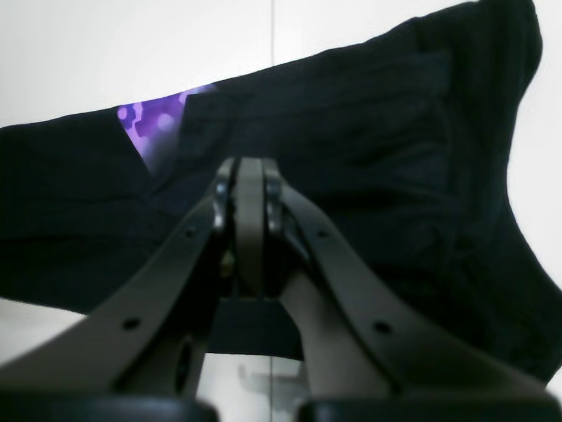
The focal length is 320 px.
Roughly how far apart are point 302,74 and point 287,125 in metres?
0.04

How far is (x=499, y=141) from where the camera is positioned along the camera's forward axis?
21.8cm

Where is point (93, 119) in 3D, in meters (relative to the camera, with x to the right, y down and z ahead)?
(-0.180, -0.088, 0.295)

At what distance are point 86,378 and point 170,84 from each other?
0.909 ft

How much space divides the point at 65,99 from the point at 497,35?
372 millimetres

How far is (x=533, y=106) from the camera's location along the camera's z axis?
0.21m

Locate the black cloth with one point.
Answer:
(27, 193)

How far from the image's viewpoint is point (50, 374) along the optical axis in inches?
1.75

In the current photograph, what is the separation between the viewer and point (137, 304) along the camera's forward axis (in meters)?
0.06

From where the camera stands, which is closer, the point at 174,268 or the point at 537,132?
the point at 174,268

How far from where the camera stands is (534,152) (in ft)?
0.70

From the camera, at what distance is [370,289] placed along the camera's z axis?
0.07 metres

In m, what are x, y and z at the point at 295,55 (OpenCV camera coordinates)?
(0.010, -0.118, 0.246)

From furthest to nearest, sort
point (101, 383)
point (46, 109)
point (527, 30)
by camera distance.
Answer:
1. point (46, 109)
2. point (527, 30)
3. point (101, 383)

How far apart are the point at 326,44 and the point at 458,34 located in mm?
85

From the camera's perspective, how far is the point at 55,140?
0.975 ft

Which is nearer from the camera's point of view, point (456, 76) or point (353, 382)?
point (353, 382)

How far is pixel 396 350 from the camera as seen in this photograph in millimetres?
54
